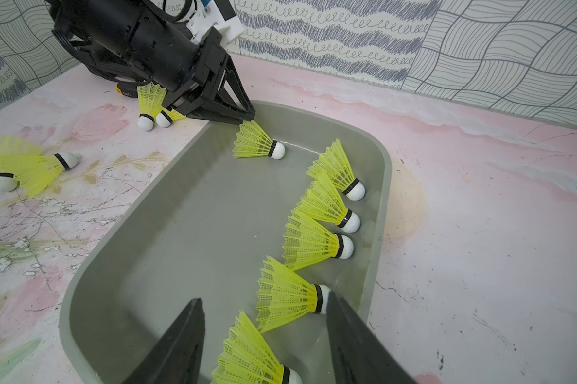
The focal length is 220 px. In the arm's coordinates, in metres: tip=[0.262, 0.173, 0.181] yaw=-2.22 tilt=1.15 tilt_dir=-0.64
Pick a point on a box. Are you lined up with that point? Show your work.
Box: at (214, 214)
Spot straight below the gripper: (268, 343)
Gap right in the picture ~ -0.075 m
Gap up in the picture ~ 0.142 m
Picture right, in the arm's axes = (cos(yaw), sin(yaw)) = (cos(-2.22), sin(-2.22)) = (-0.605, -0.797)
Picture up, in the arm's axes = (-sin(yaw), cos(yaw)) = (0.797, -0.605)
Move = gap right * picture right + gap up * picture up = -0.075 * (-0.605, -0.797) + 0.142 * (0.797, -0.605) = (0.159, -0.026) m
Goal = tip + move = (0.262, 0.173) + (0.159, -0.026) = (0.421, 0.147) m
Distance to move = sqrt(0.159**2 + (-0.026)**2) = 0.161 m
Lined up (within 0.02 m)? 0.161 >= 0.02, so no
